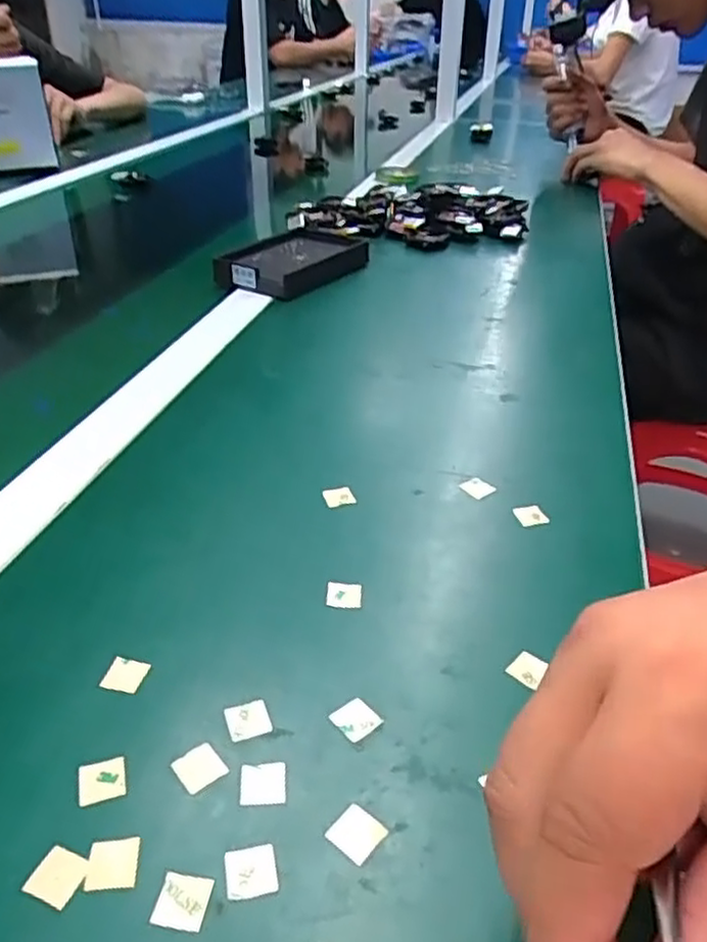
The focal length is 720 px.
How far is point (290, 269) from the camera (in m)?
0.702
